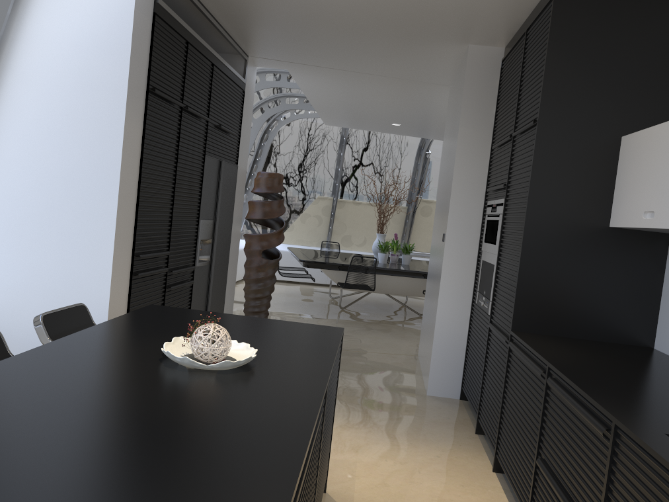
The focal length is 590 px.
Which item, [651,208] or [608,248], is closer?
[651,208]

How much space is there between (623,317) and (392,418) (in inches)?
67.8

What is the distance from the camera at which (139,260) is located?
3874 millimetres

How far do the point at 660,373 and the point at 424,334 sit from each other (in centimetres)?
327

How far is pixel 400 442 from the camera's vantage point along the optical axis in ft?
12.5

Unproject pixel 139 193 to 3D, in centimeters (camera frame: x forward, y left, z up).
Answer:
(374, 124, 37)

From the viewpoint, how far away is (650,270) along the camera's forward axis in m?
3.36

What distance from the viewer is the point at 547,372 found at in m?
2.68

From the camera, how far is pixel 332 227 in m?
11.5

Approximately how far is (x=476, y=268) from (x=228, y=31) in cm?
295

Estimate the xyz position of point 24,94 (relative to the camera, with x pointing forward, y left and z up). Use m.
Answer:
(3.51, 1.86, 0.93)

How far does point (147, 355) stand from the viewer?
2.06m

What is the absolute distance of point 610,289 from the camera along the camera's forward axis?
3379 mm

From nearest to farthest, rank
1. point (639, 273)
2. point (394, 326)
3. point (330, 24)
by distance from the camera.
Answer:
point (639, 273), point (330, 24), point (394, 326)

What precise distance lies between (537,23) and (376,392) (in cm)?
299

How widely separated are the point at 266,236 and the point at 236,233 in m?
0.57

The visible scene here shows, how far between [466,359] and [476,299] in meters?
0.51

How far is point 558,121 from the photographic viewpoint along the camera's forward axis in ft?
11.0

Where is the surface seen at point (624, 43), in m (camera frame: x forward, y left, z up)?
(3.30, -1.63, 1.17)

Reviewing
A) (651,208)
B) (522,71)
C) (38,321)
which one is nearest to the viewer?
(38,321)

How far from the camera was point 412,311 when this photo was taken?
9153mm

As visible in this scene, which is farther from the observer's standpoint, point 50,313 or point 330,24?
point 330,24

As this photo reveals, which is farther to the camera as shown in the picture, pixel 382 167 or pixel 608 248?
pixel 382 167
